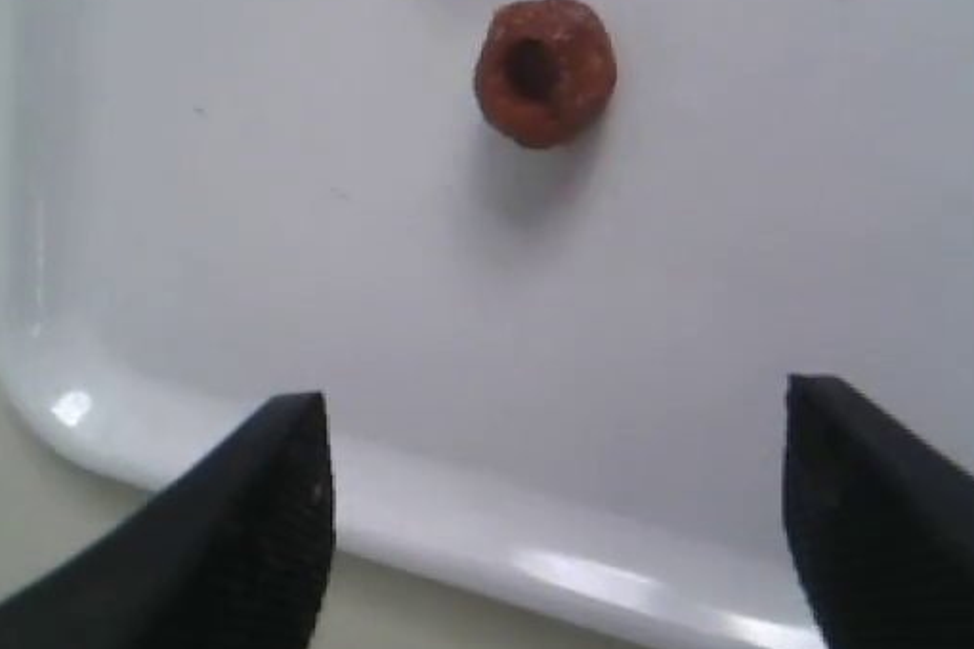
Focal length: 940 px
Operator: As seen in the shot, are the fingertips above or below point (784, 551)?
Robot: above
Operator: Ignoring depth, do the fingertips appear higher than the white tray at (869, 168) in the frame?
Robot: no
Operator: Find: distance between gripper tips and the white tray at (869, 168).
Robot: 7.8 centimeters
